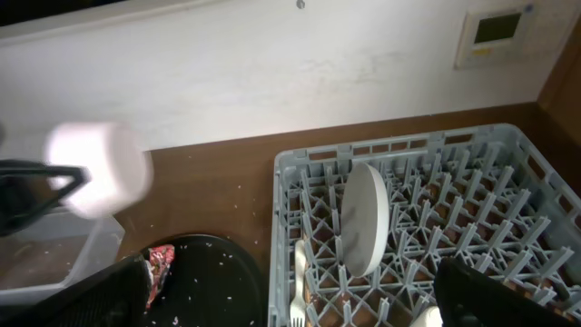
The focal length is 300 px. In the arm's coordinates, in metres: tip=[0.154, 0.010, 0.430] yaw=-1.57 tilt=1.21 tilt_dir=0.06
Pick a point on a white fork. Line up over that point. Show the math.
White fork: at (297, 304)
Going straight down, the gripper lands: below the picture
Gap right in the picture ~ -0.060 m
Gap up in the picture ~ 0.135 m
Picture right, in the arm's axes = (cos(yaw), sin(yaw)) = (cos(-1.57), sin(-1.57)) = (0.001, -1.000)
Picture up, in the arm's axes = (-sin(yaw), cos(yaw)) = (1.000, 0.001)
Move = gap right * picture right + gap up * picture up = -0.060 * (0.001, -1.000) + 0.135 * (1.000, 0.001) = (0.135, 0.060) m
Goal = tip + move = (0.154, 0.010) + (0.135, 0.060) = (0.289, 0.070) m
Distance to move = sqrt(0.135**2 + 0.060**2) = 0.148 m
Already lined up (within 0.02 m)? 0.148 >= 0.02, so no
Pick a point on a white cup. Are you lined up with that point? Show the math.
White cup: at (95, 146)
Going straight down, the gripper lands: below the picture
Gap right in the picture ~ -0.209 m
Gap up in the picture ~ 0.175 m
Picture right, in the arm's axes = (cos(yaw), sin(yaw)) = (cos(-1.57), sin(-1.57)) = (0.001, -1.000)
Picture up, in the arm's axes = (-sin(yaw), cos(yaw)) = (1.000, 0.001)
Move = gap right * picture right + gap up * picture up = -0.209 * (0.001, -1.000) + 0.175 * (1.000, 0.001) = (0.175, 0.209) m
Goal = tip + move = (0.154, 0.010) + (0.175, 0.209) = (0.329, 0.219) m
Distance to move = sqrt(0.175**2 + 0.209**2) = 0.273 m
Lined up (within 0.02 m)? 0.273 >= 0.02, so no
